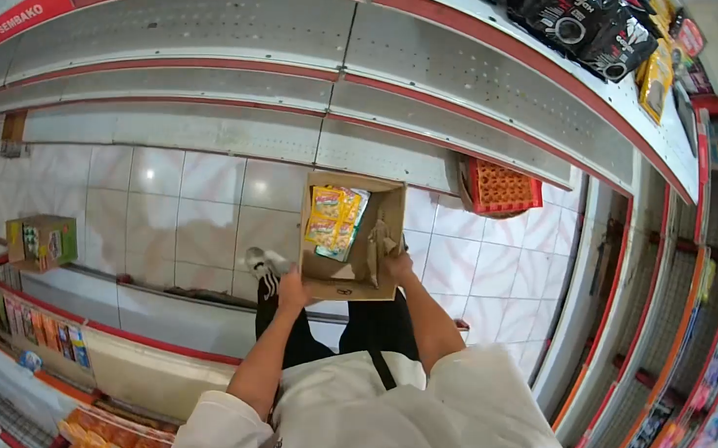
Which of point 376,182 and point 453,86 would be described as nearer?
point 453,86

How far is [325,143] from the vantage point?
1118 mm

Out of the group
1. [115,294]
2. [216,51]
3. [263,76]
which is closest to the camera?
[216,51]

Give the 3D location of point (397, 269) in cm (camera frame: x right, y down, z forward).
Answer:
(8.9, 10.5, 68.8)

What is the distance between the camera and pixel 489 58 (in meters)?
0.49

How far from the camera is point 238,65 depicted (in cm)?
41.6

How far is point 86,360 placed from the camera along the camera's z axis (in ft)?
2.42

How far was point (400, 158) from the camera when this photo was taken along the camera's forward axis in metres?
1.16

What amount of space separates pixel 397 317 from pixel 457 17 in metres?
0.71

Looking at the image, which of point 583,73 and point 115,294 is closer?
point 583,73

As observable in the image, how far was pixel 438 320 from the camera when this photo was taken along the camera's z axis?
1.544ft

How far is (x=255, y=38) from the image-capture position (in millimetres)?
411

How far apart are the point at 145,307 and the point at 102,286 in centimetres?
25.7

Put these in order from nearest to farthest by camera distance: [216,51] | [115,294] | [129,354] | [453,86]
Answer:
1. [216,51]
2. [453,86]
3. [129,354]
4. [115,294]

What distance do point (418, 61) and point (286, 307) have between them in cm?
53.8

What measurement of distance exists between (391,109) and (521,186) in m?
0.73

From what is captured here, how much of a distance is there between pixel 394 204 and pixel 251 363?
0.53m

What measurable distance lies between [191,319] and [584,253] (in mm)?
2320

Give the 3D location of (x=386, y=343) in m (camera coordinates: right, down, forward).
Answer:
(0.068, 0.282, 0.674)

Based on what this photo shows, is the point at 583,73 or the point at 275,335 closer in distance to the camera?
the point at 583,73

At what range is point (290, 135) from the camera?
106.7cm

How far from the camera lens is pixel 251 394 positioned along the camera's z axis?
0.36 metres

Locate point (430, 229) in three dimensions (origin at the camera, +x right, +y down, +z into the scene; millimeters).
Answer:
(340, 23, 1412)
